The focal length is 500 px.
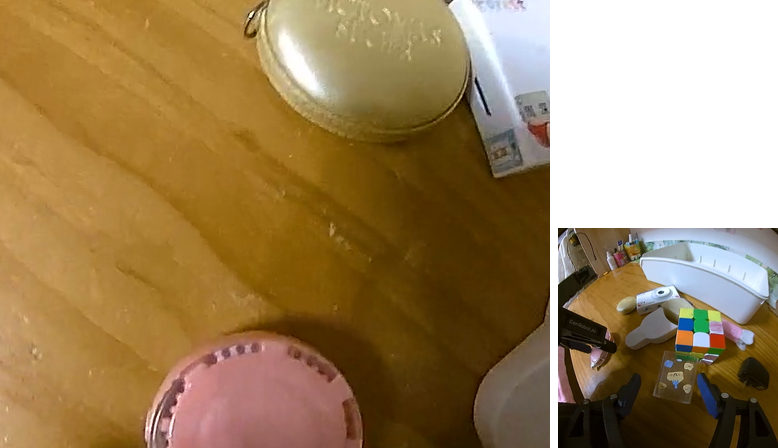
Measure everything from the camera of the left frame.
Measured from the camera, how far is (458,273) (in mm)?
115

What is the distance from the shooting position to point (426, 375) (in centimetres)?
11.0

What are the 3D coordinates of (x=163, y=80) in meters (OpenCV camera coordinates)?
(-0.025, -0.034, 0.110)

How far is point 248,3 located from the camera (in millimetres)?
116

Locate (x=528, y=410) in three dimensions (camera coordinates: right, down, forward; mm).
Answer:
(63, 42, 104)

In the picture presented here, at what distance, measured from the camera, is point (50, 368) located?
0.320 feet

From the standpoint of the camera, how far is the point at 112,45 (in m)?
0.110

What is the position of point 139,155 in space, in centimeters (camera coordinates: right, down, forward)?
(-3.0, -1.6, 10.7)

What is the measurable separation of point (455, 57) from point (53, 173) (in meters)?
0.093

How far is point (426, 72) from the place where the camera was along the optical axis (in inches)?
4.00

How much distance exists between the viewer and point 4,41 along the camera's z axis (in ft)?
0.348

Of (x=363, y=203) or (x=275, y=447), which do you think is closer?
(x=275, y=447)

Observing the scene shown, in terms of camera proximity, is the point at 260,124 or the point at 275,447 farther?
the point at 260,124

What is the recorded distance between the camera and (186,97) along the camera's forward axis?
0.110 m

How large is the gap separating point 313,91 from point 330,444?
72 millimetres

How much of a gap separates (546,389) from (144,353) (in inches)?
3.81

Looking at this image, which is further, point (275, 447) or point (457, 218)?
point (457, 218)

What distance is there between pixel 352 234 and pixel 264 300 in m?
0.025

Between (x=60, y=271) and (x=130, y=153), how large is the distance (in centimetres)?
3.0

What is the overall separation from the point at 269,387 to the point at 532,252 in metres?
0.079

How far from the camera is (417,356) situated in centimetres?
11.0
